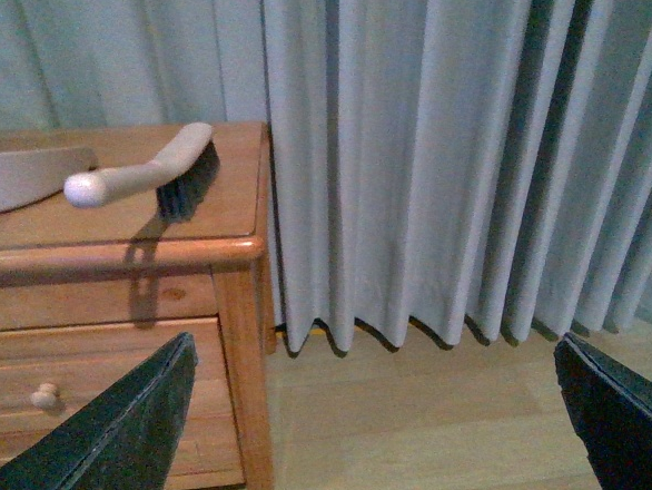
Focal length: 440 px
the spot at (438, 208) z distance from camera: 898 millimeters.
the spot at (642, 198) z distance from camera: 874 millimeters.
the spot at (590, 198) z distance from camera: 869 millimeters.
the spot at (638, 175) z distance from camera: 854 millimeters.
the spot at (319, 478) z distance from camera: 783 millimeters.
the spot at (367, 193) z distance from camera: 863 millimeters.
